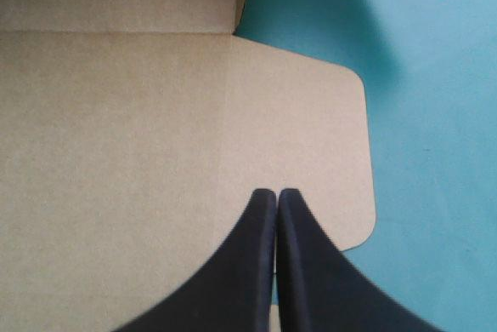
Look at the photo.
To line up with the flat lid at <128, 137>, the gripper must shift left.
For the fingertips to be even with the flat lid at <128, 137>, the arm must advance 15.3 cm.
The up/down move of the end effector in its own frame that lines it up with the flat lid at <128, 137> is 4.5 cm down.
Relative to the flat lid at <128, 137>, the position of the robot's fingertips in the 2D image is lower.
